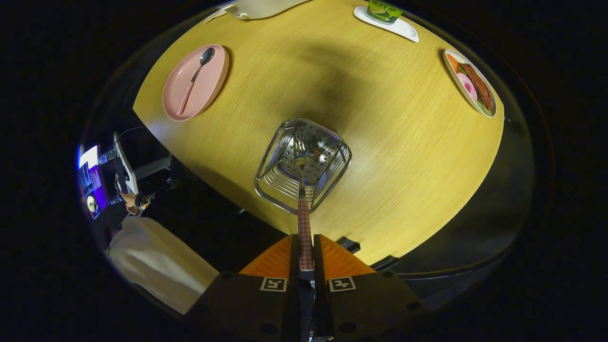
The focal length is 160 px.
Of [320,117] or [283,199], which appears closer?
[320,117]

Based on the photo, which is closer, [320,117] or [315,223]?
[320,117]

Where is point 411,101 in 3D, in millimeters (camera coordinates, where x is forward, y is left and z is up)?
(177, -162, 138)

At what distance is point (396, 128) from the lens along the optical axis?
20.2 centimetres

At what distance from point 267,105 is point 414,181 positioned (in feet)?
0.955

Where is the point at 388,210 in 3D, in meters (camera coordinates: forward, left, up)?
(0.261, -0.151, -0.071)

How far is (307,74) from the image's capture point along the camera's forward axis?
0.613 feet

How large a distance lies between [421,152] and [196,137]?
42.7 cm

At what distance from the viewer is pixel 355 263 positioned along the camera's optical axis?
0.290ft

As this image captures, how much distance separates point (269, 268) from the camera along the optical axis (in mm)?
83

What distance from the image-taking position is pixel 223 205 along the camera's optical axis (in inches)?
12.51

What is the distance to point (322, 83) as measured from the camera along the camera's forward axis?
191mm

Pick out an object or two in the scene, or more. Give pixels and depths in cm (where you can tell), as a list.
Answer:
- pale mat [266,6]
- wire holder [304,164]
- pink plate [209,92]: 20.5 cm
- lit screen [92,182]
- white tray [401,28]

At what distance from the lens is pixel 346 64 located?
6.70 inches

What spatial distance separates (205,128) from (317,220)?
0.994 feet

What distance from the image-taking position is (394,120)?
0.197m

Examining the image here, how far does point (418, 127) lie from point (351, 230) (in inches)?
9.89

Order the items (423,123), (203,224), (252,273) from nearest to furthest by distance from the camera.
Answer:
(252,273)
(423,123)
(203,224)
